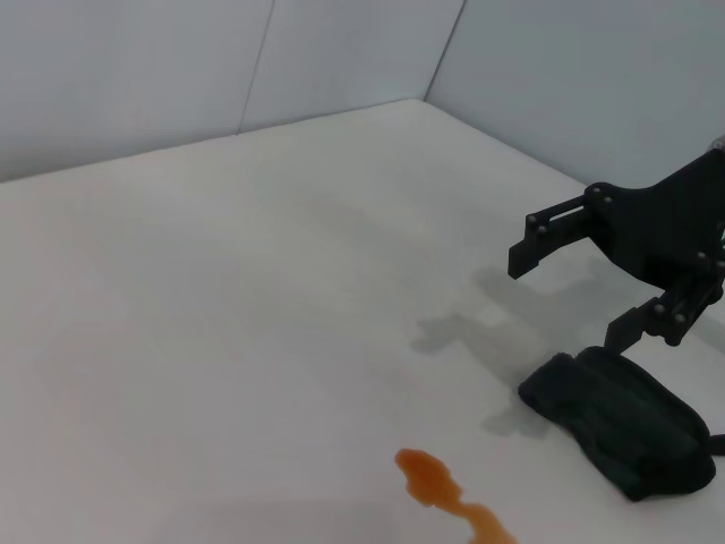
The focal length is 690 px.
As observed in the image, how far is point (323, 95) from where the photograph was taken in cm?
69.4

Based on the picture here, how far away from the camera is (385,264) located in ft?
1.667

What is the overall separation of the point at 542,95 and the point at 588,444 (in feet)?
1.751

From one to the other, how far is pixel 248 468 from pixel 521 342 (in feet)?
0.799

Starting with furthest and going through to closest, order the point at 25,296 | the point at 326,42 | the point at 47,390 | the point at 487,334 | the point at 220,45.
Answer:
1. the point at 326,42
2. the point at 220,45
3. the point at 487,334
4. the point at 25,296
5. the point at 47,390

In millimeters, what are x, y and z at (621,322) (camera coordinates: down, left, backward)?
(23, -130, -339)

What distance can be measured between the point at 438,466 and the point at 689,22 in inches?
23.74

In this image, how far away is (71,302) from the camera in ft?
1.171

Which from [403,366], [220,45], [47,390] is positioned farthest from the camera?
[220,45]

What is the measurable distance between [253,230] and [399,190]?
191 millimetres

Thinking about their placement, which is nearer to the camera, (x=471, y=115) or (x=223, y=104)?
(x=223, y=104)

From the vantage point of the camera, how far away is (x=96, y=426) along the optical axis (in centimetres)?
29.8

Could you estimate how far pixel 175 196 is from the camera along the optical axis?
0.482 m

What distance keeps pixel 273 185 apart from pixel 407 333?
183 mm

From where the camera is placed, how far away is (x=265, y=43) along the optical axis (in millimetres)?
572

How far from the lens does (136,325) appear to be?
360mm

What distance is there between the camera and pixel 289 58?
2.001 ft

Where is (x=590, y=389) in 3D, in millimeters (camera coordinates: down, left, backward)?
(69, -142, -419)

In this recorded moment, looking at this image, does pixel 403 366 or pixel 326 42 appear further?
pixel 326 42

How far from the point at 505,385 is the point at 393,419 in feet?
0.321

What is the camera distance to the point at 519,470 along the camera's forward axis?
14.61 inches

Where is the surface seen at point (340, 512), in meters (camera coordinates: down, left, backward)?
(0.105, 0.006, -0.306)

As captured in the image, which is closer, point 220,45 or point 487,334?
point 487,334
